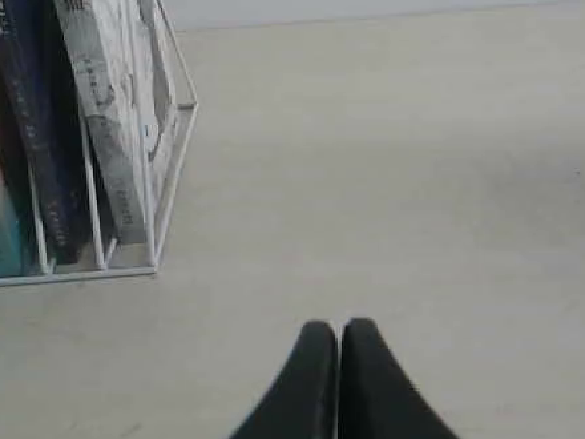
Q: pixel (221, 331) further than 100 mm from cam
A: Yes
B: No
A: A: Yes
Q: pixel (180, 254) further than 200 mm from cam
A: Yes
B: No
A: A: Yes
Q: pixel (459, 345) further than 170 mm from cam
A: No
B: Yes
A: B: Yes
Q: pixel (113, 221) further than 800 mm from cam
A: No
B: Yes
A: A: No
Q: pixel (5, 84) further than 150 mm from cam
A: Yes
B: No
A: A: Yes
